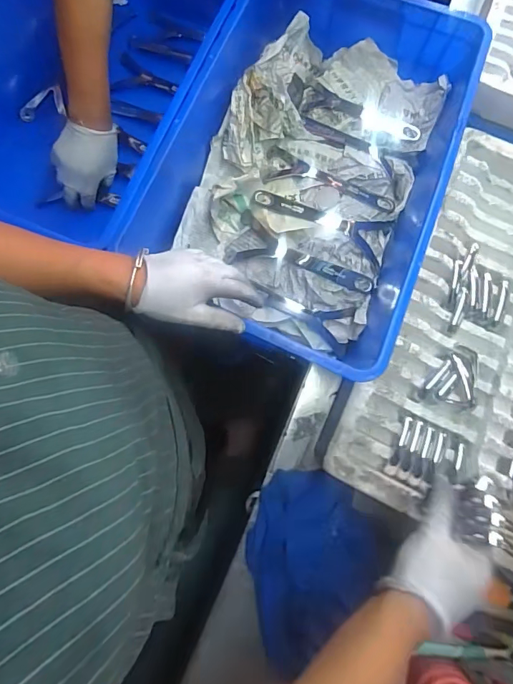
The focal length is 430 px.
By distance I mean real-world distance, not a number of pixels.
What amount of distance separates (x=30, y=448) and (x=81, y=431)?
0.034 meters

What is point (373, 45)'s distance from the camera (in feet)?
1.907

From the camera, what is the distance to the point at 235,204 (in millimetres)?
624

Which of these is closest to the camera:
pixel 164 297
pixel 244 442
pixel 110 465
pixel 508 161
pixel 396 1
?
pixel 110 465

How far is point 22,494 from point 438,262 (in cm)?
55.8

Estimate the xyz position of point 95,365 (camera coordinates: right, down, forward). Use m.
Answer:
(-0.120, 0.007, 0.344)

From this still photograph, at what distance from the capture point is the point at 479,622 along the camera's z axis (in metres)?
0.659

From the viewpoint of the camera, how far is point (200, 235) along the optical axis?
2.096ft

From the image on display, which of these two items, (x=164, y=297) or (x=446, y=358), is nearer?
(x=164, y=297)

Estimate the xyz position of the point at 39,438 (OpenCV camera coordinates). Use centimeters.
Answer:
(-12.0, 4.4, 27.0)

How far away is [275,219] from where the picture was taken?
61.4 centimetres

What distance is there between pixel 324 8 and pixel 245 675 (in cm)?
90.4

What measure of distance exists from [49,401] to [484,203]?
648 mm

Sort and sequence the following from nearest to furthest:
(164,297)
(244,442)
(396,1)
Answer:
(164,297) < (396,1) < (244,442)

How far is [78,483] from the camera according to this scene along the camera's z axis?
278 millimetres

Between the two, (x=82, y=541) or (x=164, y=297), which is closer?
(x=82, y=541)

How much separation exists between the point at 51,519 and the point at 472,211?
25.10 inches

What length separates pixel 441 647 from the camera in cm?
63.8

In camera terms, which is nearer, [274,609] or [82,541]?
[82,541]

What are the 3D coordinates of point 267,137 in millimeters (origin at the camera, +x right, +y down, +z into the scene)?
(17, -326, 606)

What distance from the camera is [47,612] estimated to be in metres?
0.244

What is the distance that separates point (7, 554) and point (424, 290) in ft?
1.774

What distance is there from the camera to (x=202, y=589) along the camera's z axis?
1189mm
